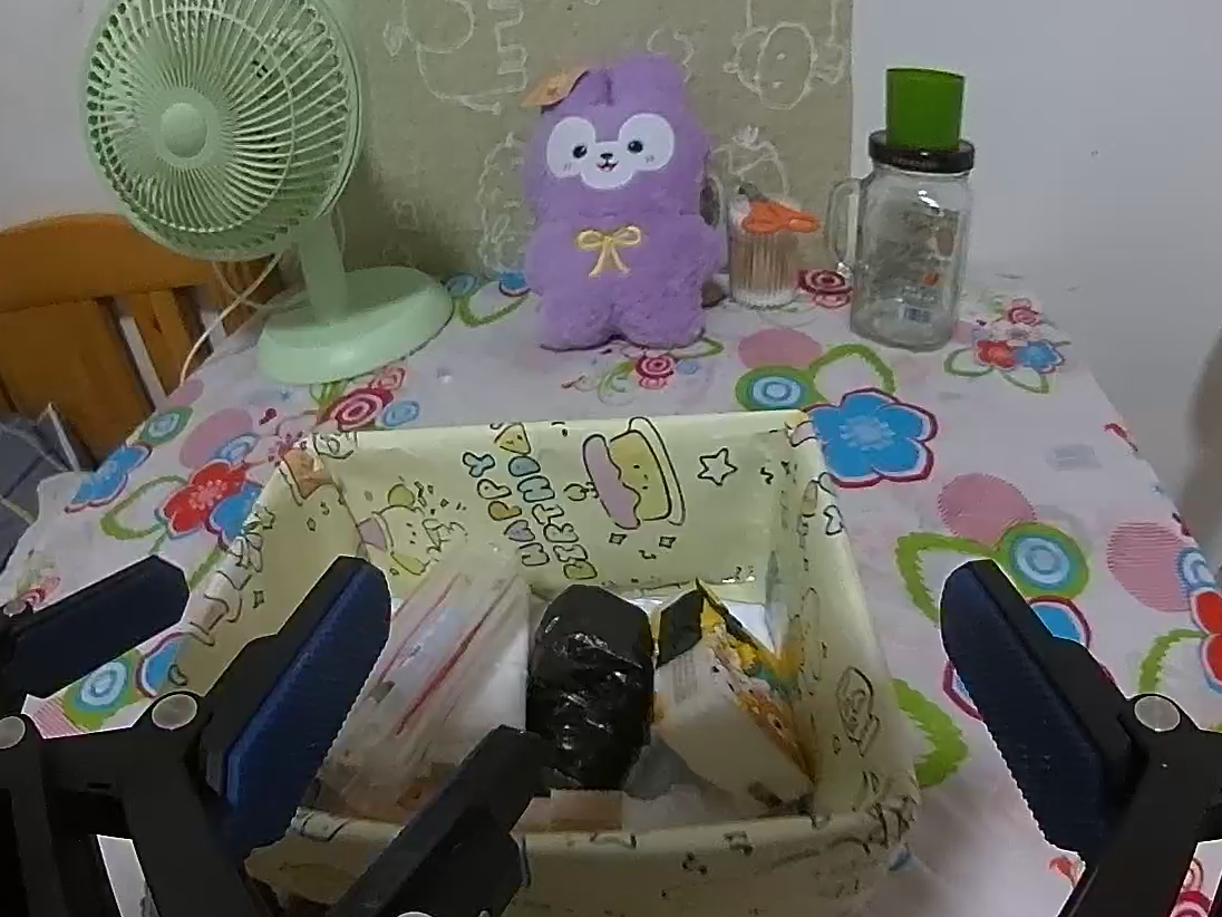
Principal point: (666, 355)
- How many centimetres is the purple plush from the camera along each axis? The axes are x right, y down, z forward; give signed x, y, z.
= -2.7, -7.8, 45.5
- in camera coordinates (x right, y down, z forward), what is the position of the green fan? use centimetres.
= -26.2, -15.8, 32.1
